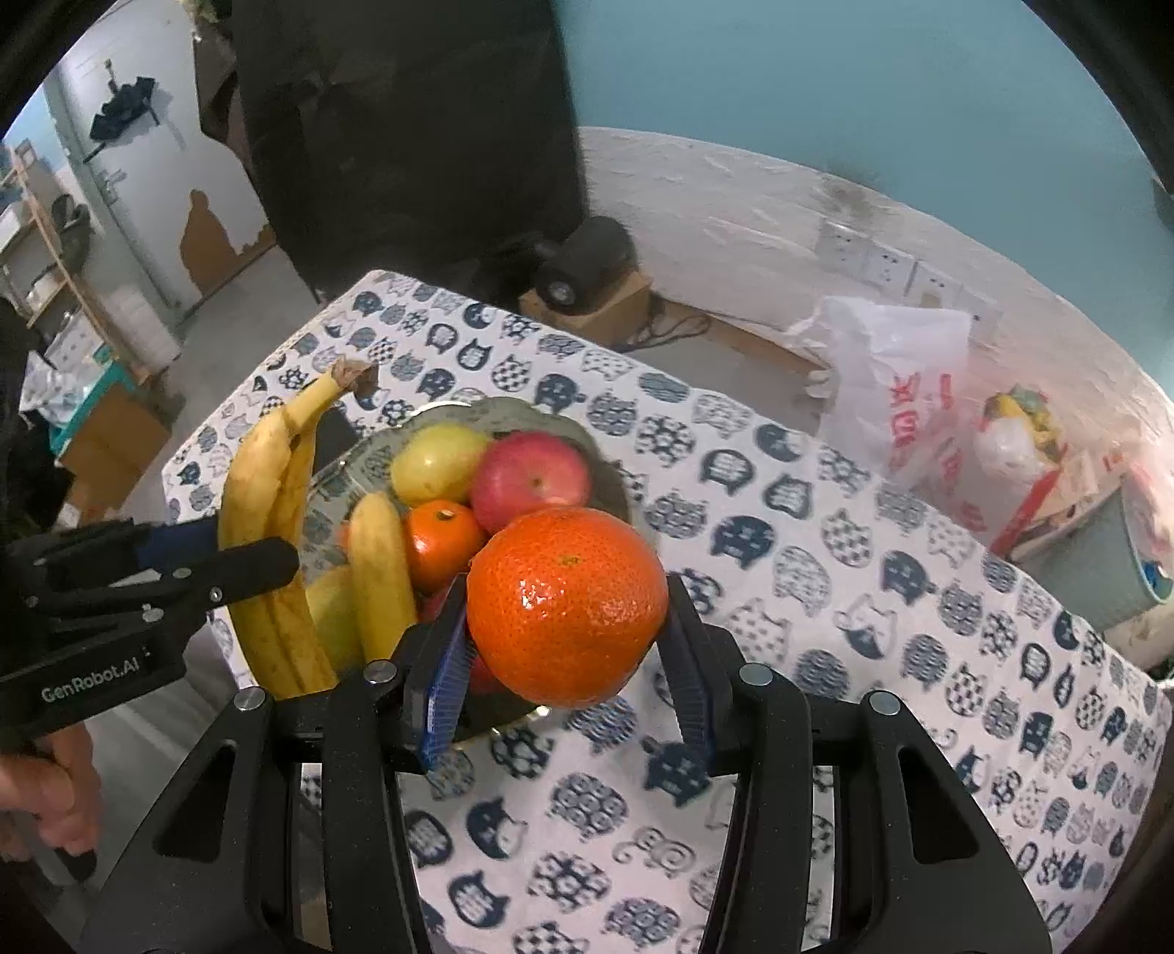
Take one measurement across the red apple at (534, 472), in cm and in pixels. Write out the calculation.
Real size ≈ 7.2 cm
Endpoints: (470, 493), (583, 457)
Size in pixels = √((583 - 470)² + (493 - 457)²) = 119 px
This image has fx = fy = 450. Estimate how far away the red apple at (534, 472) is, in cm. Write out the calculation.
Depth = focal length × real size / size in pixels = 450 × 7.2 / 119 = 27.2 cm
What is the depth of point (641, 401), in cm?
33.8
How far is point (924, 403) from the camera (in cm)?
51.9
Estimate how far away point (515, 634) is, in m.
0.09
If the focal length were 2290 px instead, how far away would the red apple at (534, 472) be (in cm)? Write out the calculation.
Depth = focal length × real size / size in pixels = 2290 × 7.2 / 119 = 138.6 cm
